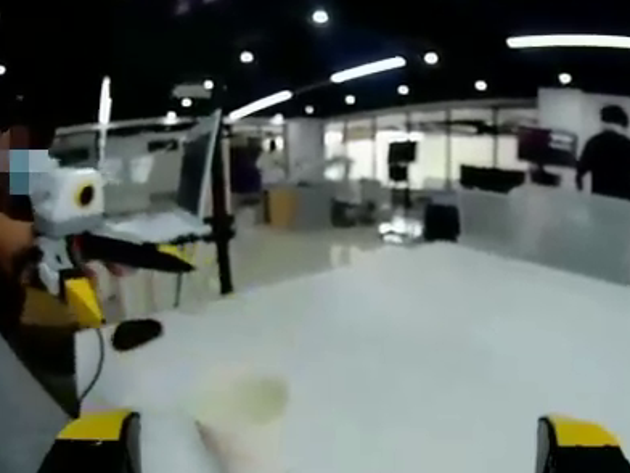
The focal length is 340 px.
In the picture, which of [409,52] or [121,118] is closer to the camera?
[409,52]

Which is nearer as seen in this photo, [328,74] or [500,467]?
[500,467]

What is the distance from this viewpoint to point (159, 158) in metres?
6.03

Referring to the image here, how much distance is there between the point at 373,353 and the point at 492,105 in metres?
5.77

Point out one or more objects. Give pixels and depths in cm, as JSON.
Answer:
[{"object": "cup", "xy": [243, 430], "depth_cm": 18.5}]

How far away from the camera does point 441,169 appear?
5.59m

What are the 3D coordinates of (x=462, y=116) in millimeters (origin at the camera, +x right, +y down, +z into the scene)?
(2477, -2114, 5228)

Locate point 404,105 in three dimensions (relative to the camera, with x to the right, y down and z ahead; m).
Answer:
(1.544, -2.360, 5.614)

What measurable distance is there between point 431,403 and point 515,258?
882 mm

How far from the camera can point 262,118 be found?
20.605 feet

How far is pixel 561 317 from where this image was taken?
0.54m

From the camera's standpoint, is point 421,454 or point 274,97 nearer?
point 421,454

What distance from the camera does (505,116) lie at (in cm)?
476.4

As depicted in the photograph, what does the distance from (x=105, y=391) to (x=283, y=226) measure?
5362mm

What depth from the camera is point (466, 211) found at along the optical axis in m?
2.20

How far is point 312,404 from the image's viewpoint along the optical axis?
0.36m

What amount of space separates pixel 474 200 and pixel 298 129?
4573mm

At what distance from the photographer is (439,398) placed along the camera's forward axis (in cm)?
35.9
